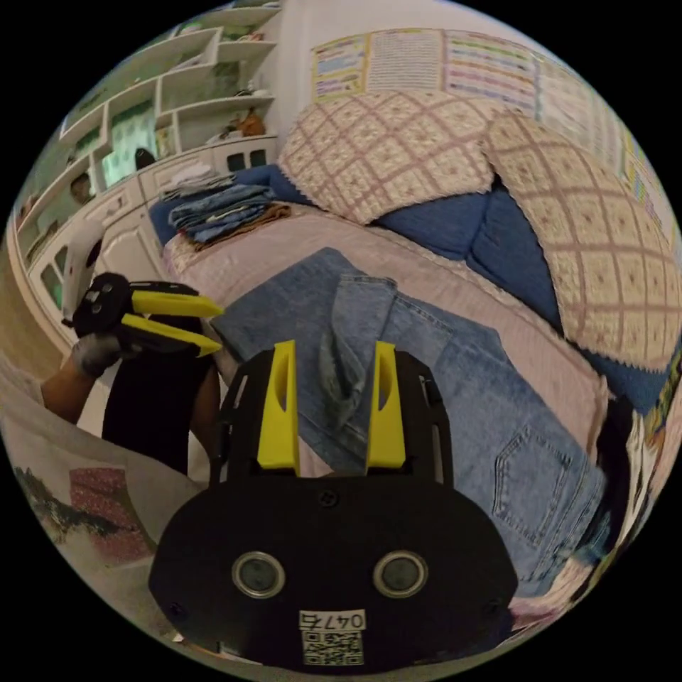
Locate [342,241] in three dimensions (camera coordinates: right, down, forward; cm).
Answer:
(1.4, -45.3, 79.6)

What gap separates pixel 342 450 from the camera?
0.333 meters

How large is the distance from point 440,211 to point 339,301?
63.9 cm

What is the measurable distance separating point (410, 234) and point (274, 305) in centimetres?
72.6

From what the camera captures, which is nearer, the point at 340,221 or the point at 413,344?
the point at 413,344

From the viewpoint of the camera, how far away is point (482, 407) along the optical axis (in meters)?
0.372

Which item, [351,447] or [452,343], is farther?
[452,343]

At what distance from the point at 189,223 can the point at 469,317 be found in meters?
1.297

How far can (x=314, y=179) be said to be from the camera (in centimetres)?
93.2

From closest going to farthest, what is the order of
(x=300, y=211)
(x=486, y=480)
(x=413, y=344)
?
(x=486, y=480), (x=413, y=344), (x=300, y=211)

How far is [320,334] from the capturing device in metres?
0.481

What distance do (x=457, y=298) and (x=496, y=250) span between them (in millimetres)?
344

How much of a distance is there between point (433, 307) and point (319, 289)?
34.0 cm

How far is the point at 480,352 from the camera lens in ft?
1.494

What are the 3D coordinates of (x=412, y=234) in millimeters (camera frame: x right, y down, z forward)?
(343, -528, 821)

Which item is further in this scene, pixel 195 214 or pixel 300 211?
pixel 300 211

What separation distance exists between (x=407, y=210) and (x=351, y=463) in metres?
0.964

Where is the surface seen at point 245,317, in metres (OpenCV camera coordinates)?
(-0.254, -0.080, 0.505)

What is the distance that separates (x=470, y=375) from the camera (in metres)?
0.422

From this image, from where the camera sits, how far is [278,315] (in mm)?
515

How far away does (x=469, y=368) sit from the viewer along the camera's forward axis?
433 millimetres

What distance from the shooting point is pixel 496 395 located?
0.386 m

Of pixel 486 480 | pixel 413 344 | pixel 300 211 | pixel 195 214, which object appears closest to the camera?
pixel 486 480
